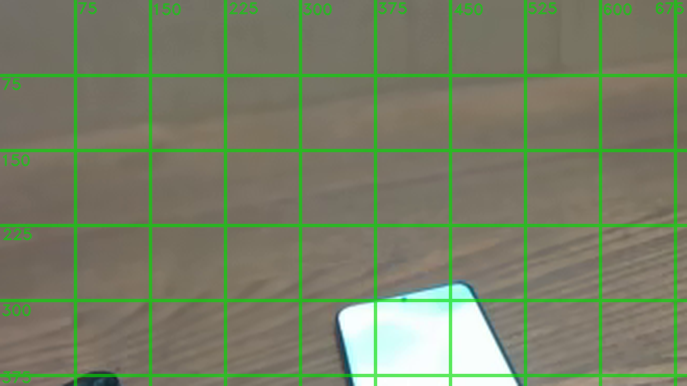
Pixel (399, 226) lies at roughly 44.0 centimetres from the camera.
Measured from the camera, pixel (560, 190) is 45.5 centimetres away.
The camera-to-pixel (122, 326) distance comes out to 39.1 centimetres.
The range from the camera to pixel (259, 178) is 51.3 centimetres.
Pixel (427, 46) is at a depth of 61.0 centimetres.
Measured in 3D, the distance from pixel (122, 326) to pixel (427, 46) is 35.6 centimetres.
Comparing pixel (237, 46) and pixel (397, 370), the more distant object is pixel (237, 46).
